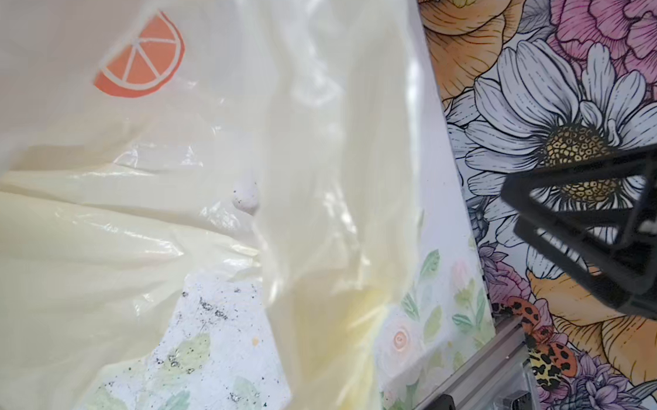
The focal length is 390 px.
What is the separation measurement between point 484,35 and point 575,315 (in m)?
0.41

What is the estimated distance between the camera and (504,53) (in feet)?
1.98

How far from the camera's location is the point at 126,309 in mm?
298

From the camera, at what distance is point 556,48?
0.56 metres

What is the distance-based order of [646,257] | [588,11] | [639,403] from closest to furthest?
[646,257] < [588,11] < [639,403]

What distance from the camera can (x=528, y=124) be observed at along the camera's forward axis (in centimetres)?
59.9

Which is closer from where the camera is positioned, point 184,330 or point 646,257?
point 646,257

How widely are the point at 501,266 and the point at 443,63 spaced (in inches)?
12.68

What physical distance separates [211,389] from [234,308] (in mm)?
71

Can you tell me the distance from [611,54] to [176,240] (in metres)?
0.54

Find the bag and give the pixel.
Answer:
(173, 212)

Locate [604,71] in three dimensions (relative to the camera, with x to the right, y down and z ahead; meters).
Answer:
(0.331, -0.148, 0.527)

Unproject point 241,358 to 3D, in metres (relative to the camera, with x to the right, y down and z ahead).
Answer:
(-0.084, 0.137, 0.357)

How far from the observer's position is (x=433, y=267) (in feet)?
1.81

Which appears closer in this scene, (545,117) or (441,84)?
(545,117)

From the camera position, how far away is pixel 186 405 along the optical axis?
12.58 inches

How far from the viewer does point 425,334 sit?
52.4cm

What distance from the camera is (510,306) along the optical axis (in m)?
0.68
